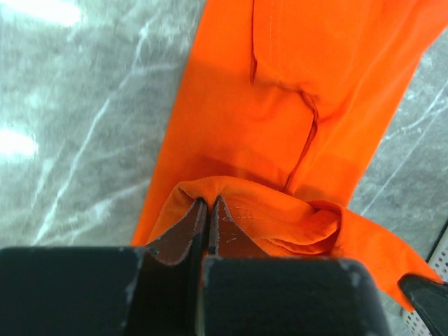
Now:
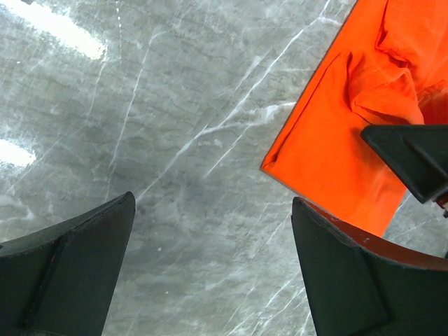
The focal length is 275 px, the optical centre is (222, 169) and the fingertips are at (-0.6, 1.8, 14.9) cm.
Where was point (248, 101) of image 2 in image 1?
[60, 210]
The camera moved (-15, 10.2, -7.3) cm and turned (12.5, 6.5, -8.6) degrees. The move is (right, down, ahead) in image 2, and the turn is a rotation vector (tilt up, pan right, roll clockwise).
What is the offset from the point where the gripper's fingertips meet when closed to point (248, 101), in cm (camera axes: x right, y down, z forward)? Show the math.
In image 1: (60, 210)
Lens distortion: small
With the camera's turn undone = (60, 210) rotated by (-12.5, -6.5, 8.6) degrees = (-5, 249)
Shift in x = -5 − 248 = -253 px
Pixels from centre = -5 − 222 = -227 px
Depth = (focal length × move right − pixels from centre × move ahead) / shift = (275 × (-15) − (-227) × (-7.3)) / (-253) = (-4125 − 1657.1) / (-253) = -5782.1 / (-253) = 22.9 cm
Right of the camera = (x − centre x) × depth / focal length = (248 − 222) × 22.9 / 275 = 2.2 cm
Down from the camera = (y − centre y) × depth / focal length = (101 − 169) × 22.9 / 275 = -5.7 cm
Offset = (right, down, depth) − fingertips = (2.2, -5.7, 22.9) − (-0.6, 1.8, 14.9) = (2.8, -7.5, 8.0) cm
Between the fingers? no
